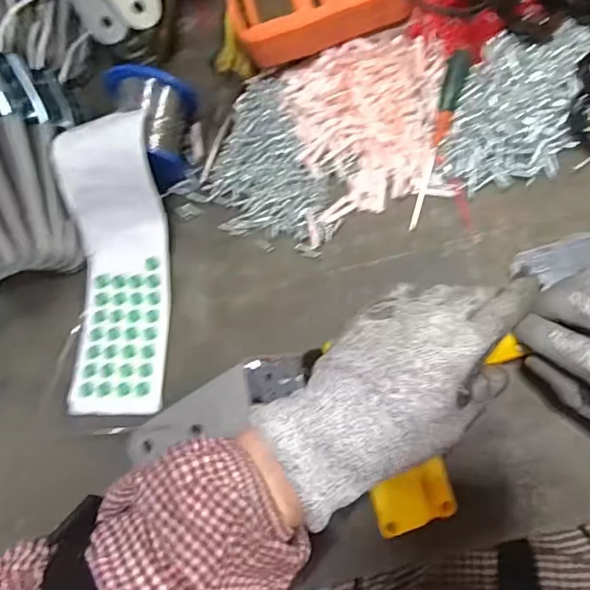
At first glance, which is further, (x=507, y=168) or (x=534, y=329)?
(x=507, y=168)

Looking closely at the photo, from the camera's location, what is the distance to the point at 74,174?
360 mm

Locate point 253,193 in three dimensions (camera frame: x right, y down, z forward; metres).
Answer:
(-0.028, -0.080, 0.378)

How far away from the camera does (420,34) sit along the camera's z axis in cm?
33.8

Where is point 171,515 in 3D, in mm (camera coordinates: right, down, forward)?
(-48, 91, 221)

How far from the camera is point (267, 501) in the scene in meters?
0.224

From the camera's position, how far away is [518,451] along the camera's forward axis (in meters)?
0.294

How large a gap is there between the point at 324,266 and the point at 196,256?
0.096 meters

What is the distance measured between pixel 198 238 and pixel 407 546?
258mm

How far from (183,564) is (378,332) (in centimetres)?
13.3

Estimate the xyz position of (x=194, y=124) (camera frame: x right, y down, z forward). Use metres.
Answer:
(-0.075, -0.138, 0.400)

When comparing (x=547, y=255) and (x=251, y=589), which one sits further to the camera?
(x=547, y=255)

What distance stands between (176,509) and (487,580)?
32.5 cm

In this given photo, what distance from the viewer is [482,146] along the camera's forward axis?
32.8 centimetres

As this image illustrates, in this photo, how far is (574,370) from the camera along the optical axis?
0.774ft

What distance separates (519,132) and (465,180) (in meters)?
0.053

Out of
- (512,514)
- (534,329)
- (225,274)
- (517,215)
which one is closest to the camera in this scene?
(534,329)

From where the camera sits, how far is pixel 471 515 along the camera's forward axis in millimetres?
295

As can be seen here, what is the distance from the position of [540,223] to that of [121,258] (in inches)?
12.20

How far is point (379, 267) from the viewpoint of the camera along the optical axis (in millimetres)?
352

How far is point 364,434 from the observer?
0.230m

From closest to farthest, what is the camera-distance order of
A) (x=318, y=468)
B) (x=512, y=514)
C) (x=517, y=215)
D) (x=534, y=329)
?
(x=318, y=468)
(x=534, y=329)
(x=512, y=514)
(x=517, y=215)

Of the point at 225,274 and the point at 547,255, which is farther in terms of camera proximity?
the point at 225,274
